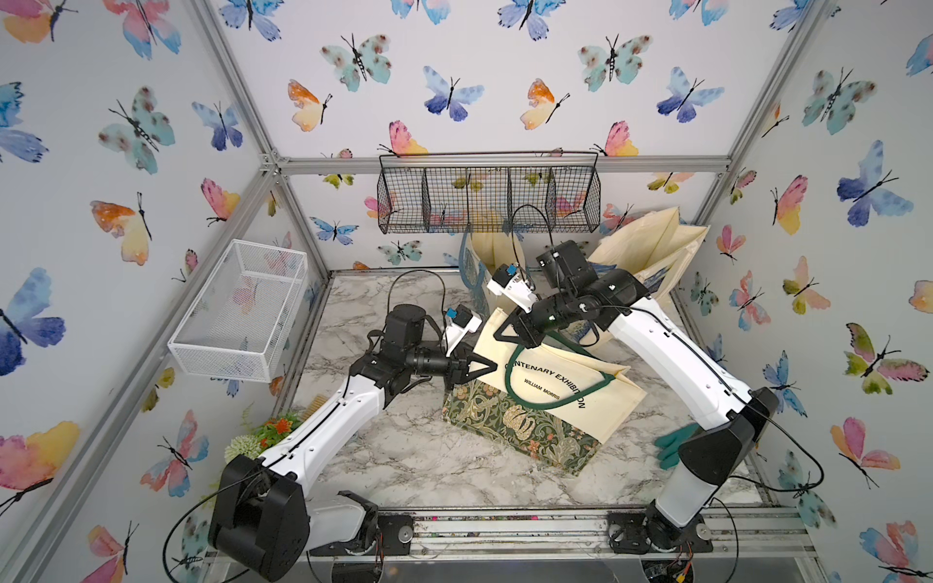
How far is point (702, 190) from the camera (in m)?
1.035
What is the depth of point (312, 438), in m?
0.465
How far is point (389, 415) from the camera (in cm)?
92.1
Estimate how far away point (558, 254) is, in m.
0.565
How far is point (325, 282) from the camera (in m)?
1.258
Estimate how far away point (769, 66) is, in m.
0.801
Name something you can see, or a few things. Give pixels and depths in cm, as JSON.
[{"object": "cream bag starry night print", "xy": [658, 240], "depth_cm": 107.2}]
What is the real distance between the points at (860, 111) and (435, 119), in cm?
82.8
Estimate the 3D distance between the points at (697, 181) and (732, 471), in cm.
84.3
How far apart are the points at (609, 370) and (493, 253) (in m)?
0.576
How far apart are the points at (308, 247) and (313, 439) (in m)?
0.840
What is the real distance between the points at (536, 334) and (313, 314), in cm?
85.1
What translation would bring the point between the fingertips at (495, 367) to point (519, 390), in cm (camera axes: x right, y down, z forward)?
5.0, 5.3, 3.1
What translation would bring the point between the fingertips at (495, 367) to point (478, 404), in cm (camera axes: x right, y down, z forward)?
-3.4, 7.5, 0.6
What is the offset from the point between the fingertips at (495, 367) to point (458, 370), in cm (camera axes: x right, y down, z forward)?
-6.9, -0.4, -6.6
